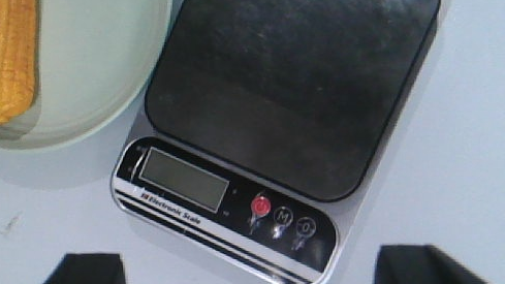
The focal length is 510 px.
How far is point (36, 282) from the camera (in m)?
0.350
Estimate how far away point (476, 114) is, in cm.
30.9
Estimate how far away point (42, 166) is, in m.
0.354
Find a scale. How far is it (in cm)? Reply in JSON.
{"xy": [294, 51], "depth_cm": 29.0}
